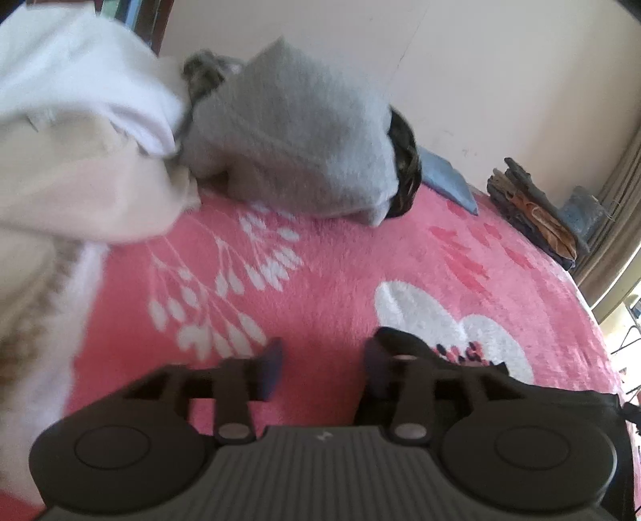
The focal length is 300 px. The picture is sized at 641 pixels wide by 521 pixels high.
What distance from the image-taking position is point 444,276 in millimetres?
300

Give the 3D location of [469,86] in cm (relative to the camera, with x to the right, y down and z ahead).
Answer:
(68.9, -87.4, 106.3)

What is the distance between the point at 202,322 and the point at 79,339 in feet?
0.246

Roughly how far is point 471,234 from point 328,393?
1.261 ft

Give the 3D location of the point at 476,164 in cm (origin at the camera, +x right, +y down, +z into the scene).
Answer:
(77.9, -55.5, 128.8)

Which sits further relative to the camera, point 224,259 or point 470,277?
point 470,277

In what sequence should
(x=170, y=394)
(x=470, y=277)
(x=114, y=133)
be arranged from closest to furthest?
(x=170, y=394)
(x=114, y=133)
(x=470, y=277)

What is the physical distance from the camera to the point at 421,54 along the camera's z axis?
1.026m

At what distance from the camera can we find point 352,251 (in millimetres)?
266

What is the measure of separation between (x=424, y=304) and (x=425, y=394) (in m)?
0.191

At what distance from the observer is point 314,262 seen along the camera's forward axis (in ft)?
0.775

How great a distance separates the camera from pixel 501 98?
1050 millimetres

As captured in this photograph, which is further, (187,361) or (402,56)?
(402,56)

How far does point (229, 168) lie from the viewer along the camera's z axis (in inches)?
9.53

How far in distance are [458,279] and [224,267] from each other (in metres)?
0.246

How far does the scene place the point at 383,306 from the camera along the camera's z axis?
0.231 m

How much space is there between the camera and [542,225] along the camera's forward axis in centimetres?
53.1

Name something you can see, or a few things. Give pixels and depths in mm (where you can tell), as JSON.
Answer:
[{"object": "black garment", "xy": [401, 339]}, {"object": "pink blanket", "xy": [341, 281], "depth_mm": 232}, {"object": "grey sweater", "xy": [305, 136], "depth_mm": 203}]
